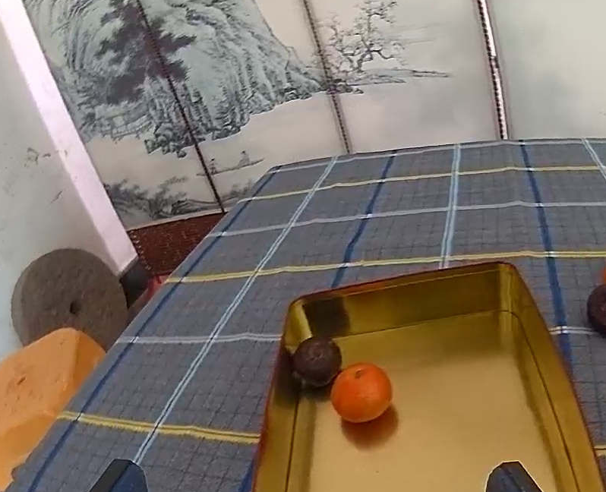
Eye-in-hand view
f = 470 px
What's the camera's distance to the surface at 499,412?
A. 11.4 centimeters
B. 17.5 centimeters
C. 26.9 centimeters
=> C
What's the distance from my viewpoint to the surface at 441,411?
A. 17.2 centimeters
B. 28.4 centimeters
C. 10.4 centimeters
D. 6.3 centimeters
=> B
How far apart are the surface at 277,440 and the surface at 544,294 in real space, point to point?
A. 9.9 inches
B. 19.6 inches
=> A
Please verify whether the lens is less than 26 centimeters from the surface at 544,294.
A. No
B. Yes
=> A
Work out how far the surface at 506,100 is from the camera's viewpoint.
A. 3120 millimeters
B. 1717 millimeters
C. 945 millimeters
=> C
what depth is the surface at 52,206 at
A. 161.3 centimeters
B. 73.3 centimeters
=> A
